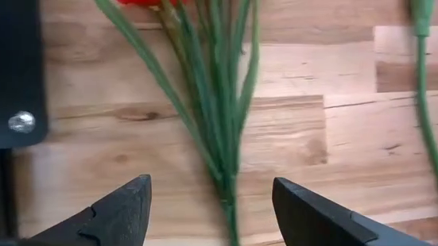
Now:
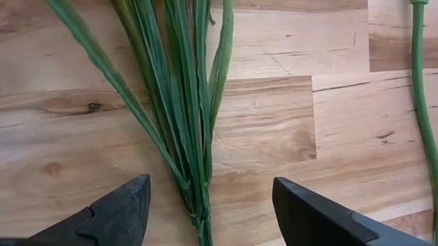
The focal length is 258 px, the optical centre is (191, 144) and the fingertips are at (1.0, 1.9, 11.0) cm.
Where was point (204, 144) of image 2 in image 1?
[234, 146]
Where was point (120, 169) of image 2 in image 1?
[170, 162]
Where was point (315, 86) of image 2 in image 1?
[326, 103]
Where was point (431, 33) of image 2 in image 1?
[433, 60]
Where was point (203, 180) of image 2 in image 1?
[232, 174]
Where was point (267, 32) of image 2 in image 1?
[286, 60]
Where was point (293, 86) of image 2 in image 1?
[307, 104]
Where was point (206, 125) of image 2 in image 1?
[236, 132]
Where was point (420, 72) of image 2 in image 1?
[424, 92]
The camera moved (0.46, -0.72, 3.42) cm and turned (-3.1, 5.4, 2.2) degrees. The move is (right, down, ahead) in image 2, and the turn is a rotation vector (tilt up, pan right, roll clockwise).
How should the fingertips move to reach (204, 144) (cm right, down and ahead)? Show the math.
Same point in image 1: (234, 146)
Lens distortion: small
With the camera's turn undone = (234, 146) rotated by (3.1, -5.4, -2.2) degrees = (209, 131)
Shift in y = 131 − 144 = -13 px
Pixels from centre = 131 − 144 = -13 px
Depth = (focal length × move down − pixels from centre × move ahead) ÷ shift = (258 × (-0.72) − (-13) × 3.42) ÷ (-13) = (-185.76 − (-44.46)) ÷ (-13) = -141.3 ÷ (-13) = 10.9 cm
Right of the camera = (x − centre x) × depth ÷ focal length = (204 − 191) × 10.9 ÷ 258 = 0.5 cm
Down from the camera = (y − centre y) × depth ÷ focal length = (144 − 144) × 10.9 ÷ 258 = 0.0 cm
From the fingertips = (right, down, depth) − fingertips = (0.5, 0.0, 10.9) − (1.0, 1.9, 11.0) = (-0.5, -1.9, -0.1) cm
If I closed now, would that point be between the fingertips? no
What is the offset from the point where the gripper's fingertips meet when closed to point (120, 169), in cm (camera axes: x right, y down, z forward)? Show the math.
Same point in image 1: (170, 162)
Lens distortion: small
With the camera's turn undone = (170, 162) rotated by (3.1, -5.4, -2.2) degrees = (146, 149)
Shift in x = 146 − 120 = 26 px
Pixels from centre = 146 − 191 = -45 px
Depth = (focal length × move right − pixels from centre × move ahead) ÷ shift = (258 × 0.46 − (-45) × 3.42) ÷ 26 = (118.68 − (-153.9)) ÷ 26 = 272.58 ÷ 26 = 10.5 cm
Right of the camera = (x − centre x) × depth ÷ focal length = (120 − 191) × 10.5 ÷ 258 = -2.9 cm
Down from the camera = (y − centre y) × depth ÷ focal length = (169 − 144) × 10.5 ÷ 258 = 1.0 cm
From the fingertips = (right, down, depth) − fingertips = (-2.9, 1.0, 10.5) − (1.0, 1.9, 11.0) = (-3.9, -0.9, -0.5) cm
If I closed now, would that point be between the fingertips? maybe
